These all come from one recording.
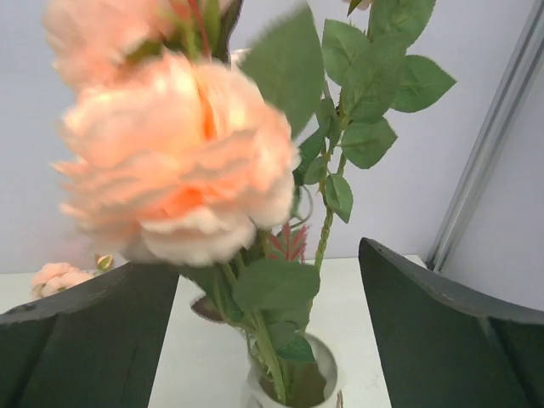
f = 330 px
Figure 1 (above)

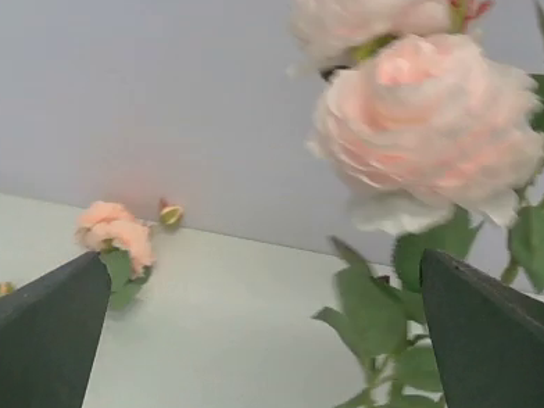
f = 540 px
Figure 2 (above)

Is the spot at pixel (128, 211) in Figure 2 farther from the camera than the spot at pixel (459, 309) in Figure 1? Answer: yes
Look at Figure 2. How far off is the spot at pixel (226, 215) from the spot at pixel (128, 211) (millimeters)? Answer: 138
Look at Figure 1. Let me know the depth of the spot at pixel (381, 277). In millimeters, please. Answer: 121
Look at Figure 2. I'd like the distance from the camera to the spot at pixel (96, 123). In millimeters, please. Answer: 618
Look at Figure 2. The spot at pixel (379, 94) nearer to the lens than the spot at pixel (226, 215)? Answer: yes
